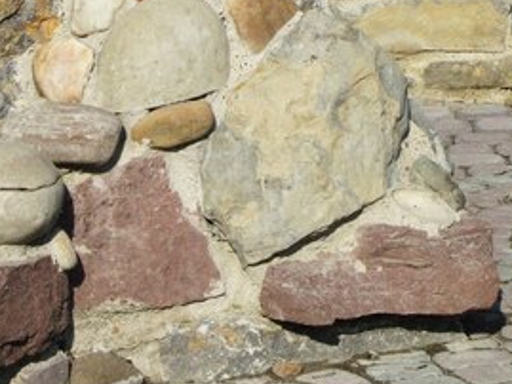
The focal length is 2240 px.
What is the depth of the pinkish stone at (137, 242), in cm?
430.5
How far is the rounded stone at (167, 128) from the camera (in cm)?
430.3
